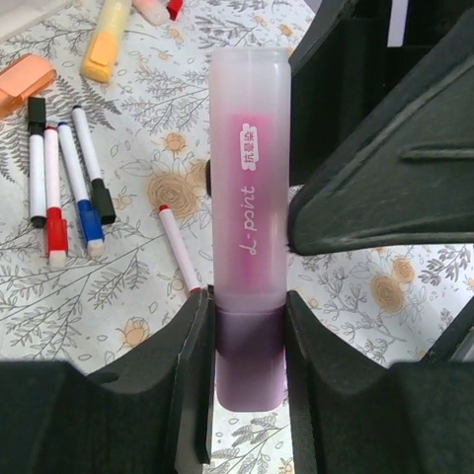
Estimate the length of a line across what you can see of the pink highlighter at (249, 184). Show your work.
Real size ≈ 11.2 cm
Opposite edges: (249, 48), (249, 411)
Apparent size = 411 - 48 = 363 px
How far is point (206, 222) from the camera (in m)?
0.347
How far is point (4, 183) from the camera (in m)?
0.284
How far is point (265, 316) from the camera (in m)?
0.134
